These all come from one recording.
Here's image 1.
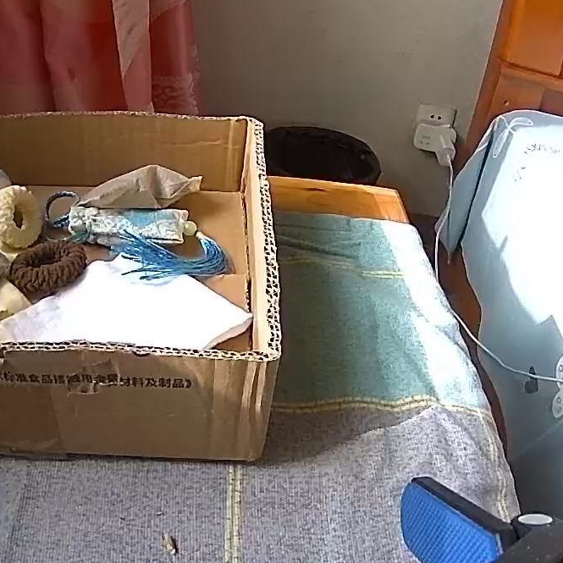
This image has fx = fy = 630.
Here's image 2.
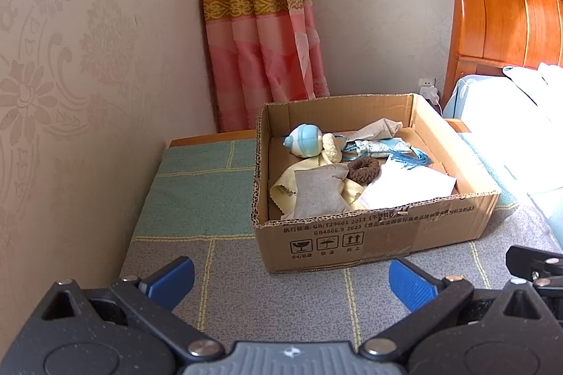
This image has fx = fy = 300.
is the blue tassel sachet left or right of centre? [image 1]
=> left
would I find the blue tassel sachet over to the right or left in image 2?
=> right
